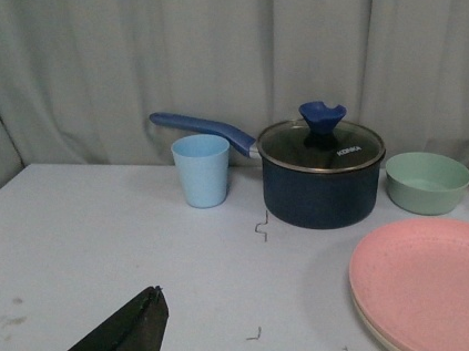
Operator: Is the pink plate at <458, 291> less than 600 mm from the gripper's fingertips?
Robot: Yes
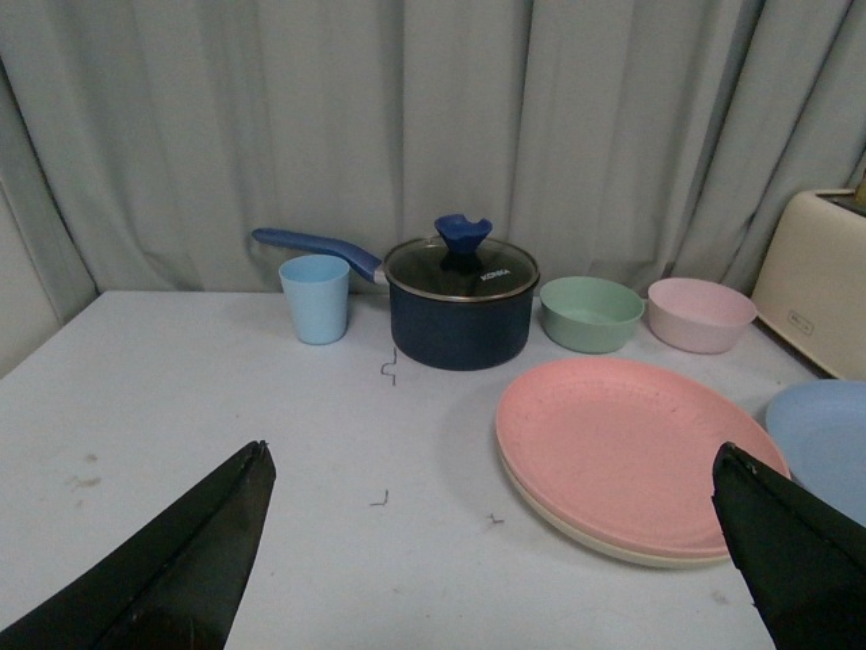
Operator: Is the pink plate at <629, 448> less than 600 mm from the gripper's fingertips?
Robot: Yes
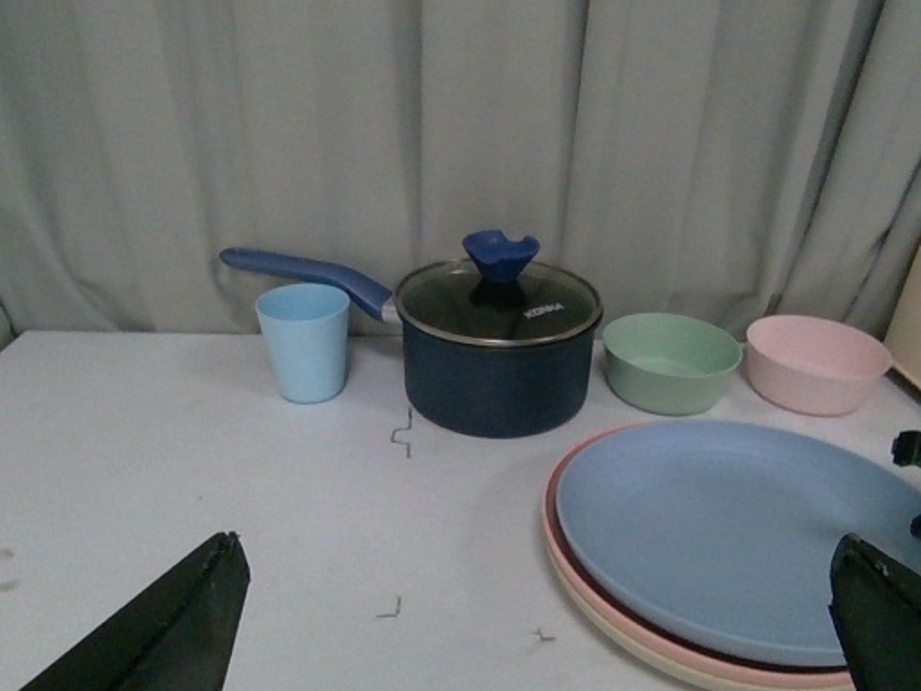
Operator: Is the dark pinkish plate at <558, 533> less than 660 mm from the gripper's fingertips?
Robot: Yes
